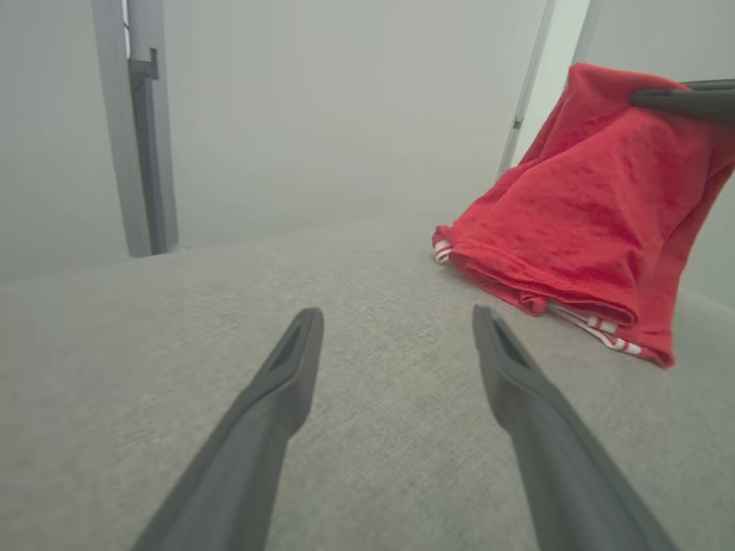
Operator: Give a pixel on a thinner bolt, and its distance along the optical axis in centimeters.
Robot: There isn't a thinner bolt in this view.
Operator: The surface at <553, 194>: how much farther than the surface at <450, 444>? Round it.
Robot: Approx. 14 cm.
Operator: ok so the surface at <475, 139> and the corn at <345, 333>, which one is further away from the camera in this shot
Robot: No corn in view, so I can't say.
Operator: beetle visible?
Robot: No.
